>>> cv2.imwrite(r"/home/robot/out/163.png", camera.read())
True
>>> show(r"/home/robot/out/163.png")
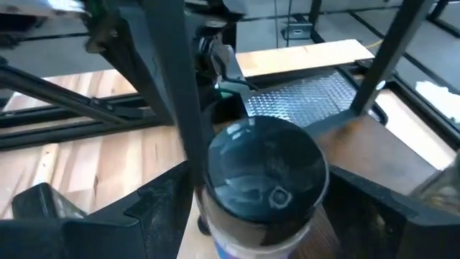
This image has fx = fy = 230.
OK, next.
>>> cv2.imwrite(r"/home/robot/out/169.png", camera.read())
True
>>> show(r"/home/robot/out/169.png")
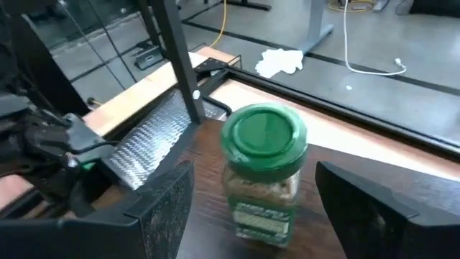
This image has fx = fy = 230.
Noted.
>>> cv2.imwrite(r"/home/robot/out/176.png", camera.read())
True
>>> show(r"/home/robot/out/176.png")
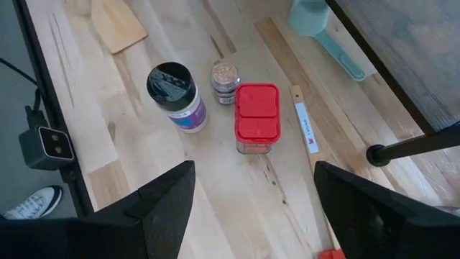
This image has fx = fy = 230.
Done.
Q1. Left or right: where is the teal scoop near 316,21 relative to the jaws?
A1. Right.

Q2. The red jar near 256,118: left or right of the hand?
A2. Right.

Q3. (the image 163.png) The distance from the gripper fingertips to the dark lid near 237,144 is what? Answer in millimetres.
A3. 26 mm.

